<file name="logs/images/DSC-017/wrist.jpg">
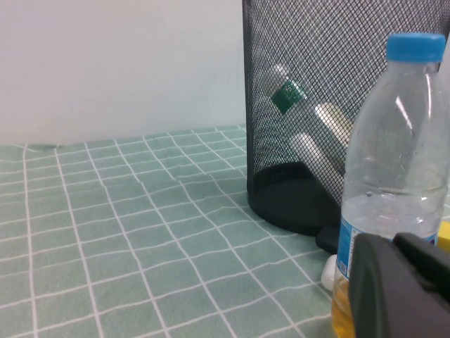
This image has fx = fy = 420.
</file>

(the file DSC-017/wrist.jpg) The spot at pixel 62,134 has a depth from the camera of 67.9 cm.
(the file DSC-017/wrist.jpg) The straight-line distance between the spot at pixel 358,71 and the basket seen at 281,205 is 16.1 cm.
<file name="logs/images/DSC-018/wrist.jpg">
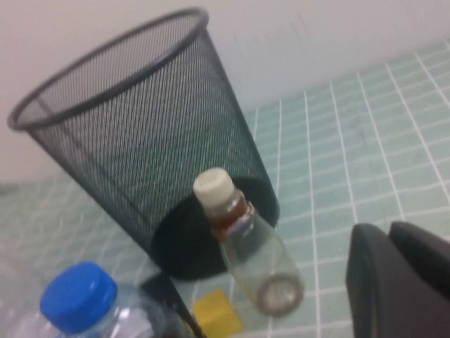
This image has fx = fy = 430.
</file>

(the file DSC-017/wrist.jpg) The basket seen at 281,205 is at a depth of 46.8 cm.
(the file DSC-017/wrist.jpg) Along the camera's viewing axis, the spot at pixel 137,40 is 67.0 cm out.
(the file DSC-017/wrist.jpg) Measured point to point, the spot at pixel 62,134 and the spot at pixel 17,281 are 34.8 cm apart.
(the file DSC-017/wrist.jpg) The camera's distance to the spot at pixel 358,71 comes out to 39.1 cm.
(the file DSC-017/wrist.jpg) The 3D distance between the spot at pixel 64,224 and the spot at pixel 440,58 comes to 39.3 cm.
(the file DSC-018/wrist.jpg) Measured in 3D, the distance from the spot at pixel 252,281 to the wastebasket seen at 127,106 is 19.7 cm.
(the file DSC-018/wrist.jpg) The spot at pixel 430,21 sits 68.1 cm from the camera.
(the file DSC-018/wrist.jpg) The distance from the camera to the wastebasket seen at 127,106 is 38.3 cm.
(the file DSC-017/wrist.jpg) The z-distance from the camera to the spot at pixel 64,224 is 46.9 cm.
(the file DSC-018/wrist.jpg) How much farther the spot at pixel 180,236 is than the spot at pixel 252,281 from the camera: 7.6 cm.
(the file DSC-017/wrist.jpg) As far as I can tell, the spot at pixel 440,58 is 23.9 cm from the camera.
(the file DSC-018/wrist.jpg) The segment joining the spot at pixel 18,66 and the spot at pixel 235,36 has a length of 40.5 cm.
